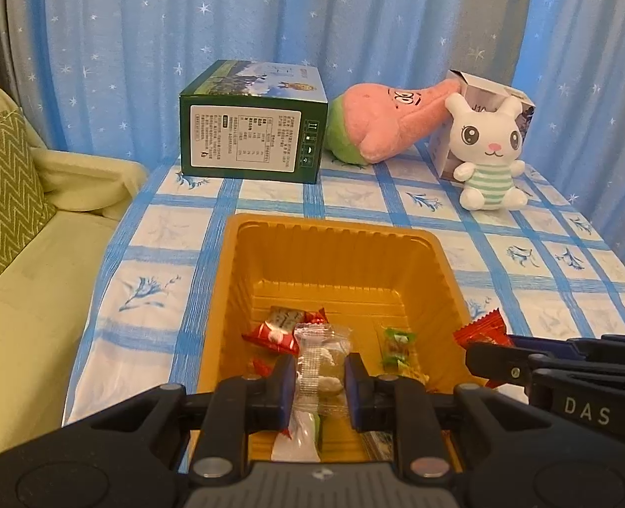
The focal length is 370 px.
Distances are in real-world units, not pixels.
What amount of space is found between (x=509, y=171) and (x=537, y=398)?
1.612 ft

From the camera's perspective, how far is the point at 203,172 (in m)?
0.520

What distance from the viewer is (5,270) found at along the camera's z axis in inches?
29.27

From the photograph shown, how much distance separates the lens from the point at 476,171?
52.5 cm

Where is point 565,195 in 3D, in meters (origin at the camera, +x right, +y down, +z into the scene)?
(0.651, -0.159, 0.793)

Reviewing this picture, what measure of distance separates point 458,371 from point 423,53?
71.5 cm

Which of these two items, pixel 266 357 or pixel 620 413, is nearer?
pixel 620 413

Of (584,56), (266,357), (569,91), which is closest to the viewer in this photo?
(266,357)

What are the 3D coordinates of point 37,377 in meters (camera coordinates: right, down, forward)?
(-0.564, 0.242, 0.573)

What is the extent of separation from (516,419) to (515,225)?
1.824 feet

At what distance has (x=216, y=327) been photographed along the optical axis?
25.6 cm

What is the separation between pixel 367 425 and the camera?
0.310ft

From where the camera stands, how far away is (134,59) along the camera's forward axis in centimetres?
83.3

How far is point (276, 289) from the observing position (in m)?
0.378

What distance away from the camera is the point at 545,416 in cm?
6.9

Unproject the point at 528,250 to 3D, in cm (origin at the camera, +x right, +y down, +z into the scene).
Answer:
(32.7, -0.9, 49.6)

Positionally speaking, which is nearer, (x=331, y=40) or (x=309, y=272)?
(x=309, y=272)

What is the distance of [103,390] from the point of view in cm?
26.0

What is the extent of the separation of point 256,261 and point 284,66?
0.438m

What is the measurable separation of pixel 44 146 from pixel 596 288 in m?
1.505

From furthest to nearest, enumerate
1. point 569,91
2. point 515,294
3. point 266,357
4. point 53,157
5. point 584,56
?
point 53,157 → point 569,91 → point 584,56 → point 515,294 → point 266,357

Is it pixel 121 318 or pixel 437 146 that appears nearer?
pixel 121 318
